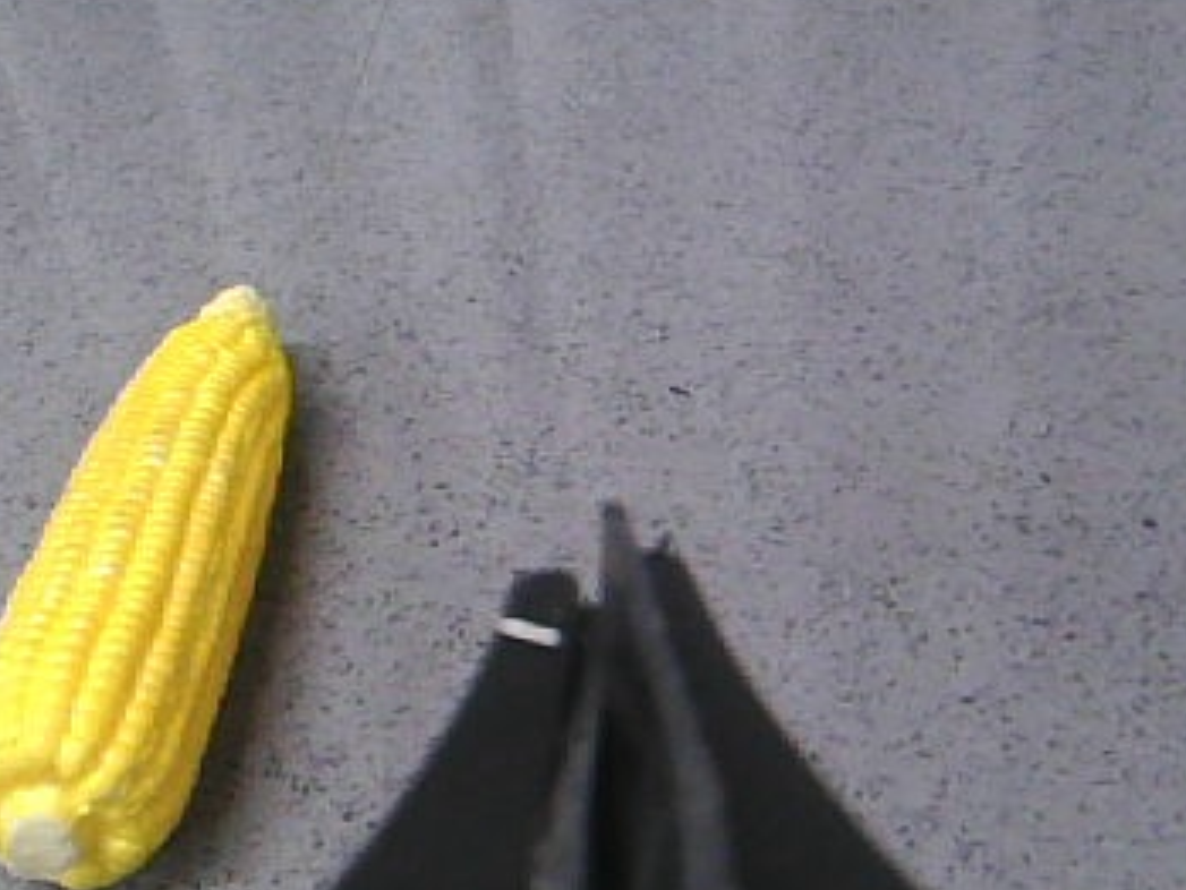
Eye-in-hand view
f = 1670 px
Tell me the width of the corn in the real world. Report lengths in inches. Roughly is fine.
About 2 in

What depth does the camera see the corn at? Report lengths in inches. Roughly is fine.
About 13 in

